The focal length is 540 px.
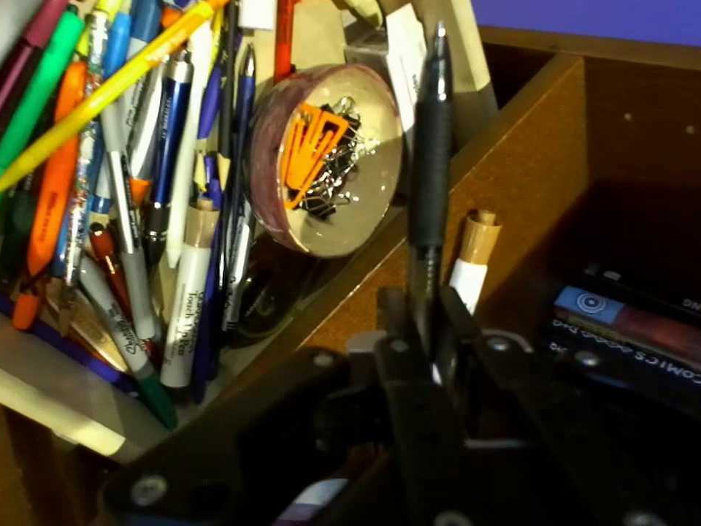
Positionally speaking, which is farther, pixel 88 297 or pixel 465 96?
pixel 465 96

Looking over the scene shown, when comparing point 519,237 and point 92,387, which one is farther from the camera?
point 519,237

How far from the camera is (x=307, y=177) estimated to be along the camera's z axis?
0.308 m

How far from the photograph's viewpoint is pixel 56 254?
266 millimetres

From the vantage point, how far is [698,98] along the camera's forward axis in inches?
10.39

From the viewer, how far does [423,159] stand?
152mm

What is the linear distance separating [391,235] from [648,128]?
0.496 ft

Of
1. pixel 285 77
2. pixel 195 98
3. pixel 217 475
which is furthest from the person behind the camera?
pixel 285 77

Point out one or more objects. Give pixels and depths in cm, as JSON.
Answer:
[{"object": "round bowl", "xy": [272, 172], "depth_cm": 26.6}, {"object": "black pen", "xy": [431, 169], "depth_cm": 15.1}]

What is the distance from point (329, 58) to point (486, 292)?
0.562 ft

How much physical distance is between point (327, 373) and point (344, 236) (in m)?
0.225

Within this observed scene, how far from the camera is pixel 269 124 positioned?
0.269 metres

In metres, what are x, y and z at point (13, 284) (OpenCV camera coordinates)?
(-0.171, 0.011, 0.263)

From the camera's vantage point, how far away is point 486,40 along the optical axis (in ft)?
1.083

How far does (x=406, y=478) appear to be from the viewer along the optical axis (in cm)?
7.8

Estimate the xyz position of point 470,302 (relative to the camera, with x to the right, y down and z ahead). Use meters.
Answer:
(0.065, 0.022, 0.293)

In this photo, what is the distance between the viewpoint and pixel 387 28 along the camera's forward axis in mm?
303

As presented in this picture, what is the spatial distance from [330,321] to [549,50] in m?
0.193
